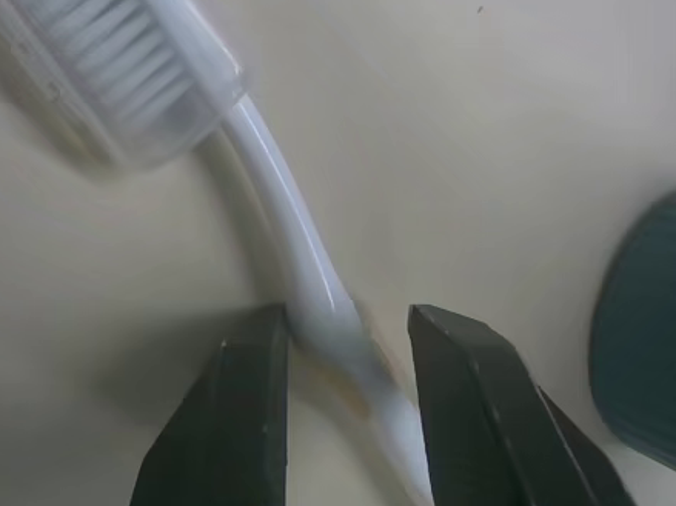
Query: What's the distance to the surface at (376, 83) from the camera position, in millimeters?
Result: 97
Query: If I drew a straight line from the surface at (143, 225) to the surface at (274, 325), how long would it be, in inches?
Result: 1.0
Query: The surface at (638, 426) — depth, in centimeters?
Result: 13.9
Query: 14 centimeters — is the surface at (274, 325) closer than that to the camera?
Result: Yes.
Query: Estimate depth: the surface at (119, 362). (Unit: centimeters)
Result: 8.7
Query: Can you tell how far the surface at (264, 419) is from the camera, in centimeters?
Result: 6.5
